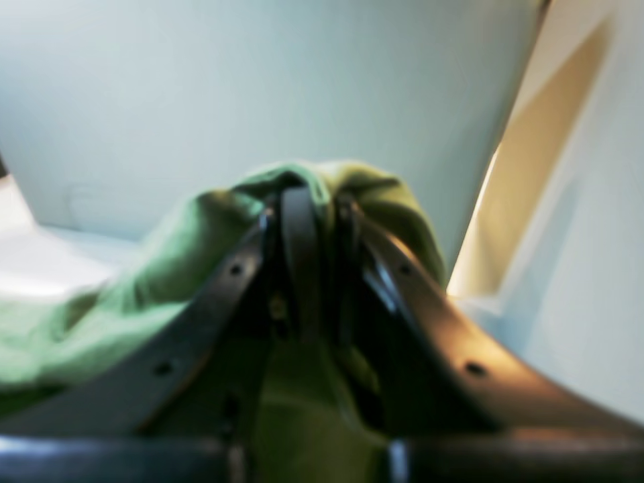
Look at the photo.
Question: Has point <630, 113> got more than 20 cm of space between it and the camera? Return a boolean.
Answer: true

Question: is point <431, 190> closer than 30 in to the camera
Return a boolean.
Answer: true

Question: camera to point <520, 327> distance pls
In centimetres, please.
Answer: 53.2 cm

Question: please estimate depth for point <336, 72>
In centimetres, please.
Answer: 42.2 cm

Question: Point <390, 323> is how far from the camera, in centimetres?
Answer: 7.4 cm

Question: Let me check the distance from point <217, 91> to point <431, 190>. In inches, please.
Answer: 11.8 in

